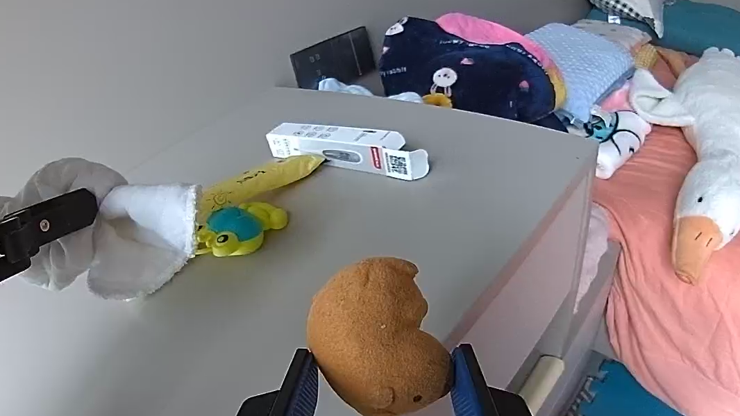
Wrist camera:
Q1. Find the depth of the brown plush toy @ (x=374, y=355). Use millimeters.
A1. 105 mm

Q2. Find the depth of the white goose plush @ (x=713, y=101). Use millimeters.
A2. 679 mm

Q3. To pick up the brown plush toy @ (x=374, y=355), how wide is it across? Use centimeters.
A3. 2.9 cm

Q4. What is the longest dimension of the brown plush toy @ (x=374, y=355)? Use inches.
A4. 1.7 in

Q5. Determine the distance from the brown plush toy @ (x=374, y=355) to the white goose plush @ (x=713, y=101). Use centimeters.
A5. 99.1 cm

